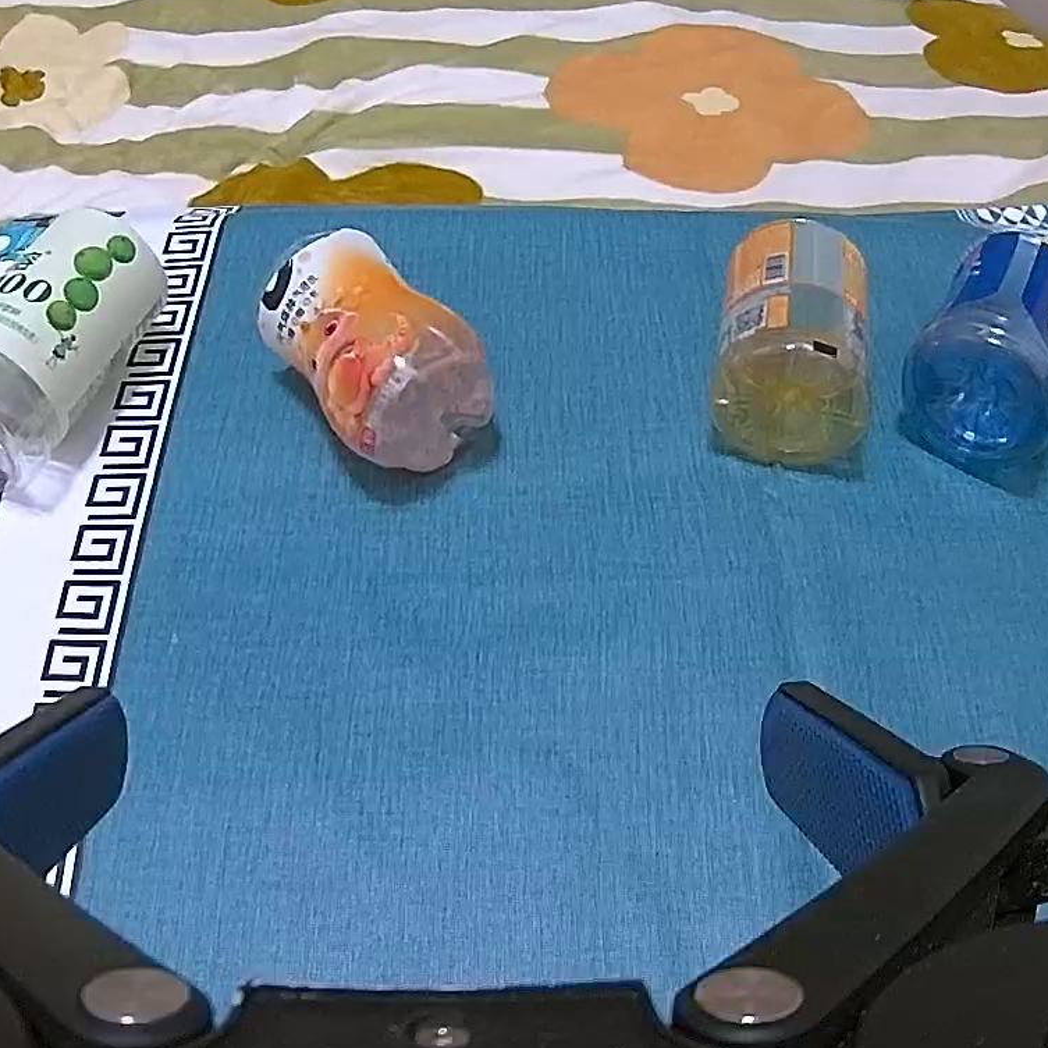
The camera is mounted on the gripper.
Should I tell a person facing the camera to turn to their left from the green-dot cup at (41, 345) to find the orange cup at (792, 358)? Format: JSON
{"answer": "yes"}
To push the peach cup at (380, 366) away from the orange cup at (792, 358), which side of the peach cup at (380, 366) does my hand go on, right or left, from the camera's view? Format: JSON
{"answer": "right"}
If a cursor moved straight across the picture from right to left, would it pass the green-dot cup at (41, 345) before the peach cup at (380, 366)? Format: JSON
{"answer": "no"}
